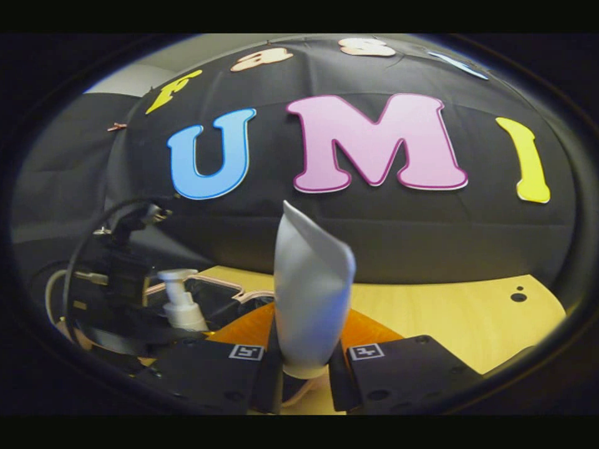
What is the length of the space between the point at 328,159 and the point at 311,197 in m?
0.10

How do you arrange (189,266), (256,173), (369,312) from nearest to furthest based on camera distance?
(369,312), (256,173), (189,266)

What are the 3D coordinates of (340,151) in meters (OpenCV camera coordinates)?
(0.086, -0.180, 0.372)

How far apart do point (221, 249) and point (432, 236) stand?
60.3cm

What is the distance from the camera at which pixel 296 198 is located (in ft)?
1.42

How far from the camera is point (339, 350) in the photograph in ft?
0.22

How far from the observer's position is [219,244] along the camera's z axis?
557 mm

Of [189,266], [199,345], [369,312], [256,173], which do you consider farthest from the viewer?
[189,266]

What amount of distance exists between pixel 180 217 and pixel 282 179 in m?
0.33

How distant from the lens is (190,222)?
0.50 metres

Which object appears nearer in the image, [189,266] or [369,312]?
[369,312]

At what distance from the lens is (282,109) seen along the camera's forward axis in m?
0.38

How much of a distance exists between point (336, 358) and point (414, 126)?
469mm

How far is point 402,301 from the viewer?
0.36 metres

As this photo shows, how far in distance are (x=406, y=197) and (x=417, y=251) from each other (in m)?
0.15

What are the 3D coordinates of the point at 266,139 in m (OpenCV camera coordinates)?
(-0.080, -0.240, 0.414)

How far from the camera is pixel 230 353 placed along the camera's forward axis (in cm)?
5.6

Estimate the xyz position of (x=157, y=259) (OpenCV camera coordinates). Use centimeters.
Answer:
(-48.7, 12.2, 48.8)

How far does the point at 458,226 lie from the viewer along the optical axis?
0.32 meters

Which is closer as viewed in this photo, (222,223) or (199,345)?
(199,345)

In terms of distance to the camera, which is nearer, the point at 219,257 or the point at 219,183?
the point at 219,183

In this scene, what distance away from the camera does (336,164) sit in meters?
0.38

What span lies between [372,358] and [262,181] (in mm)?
451
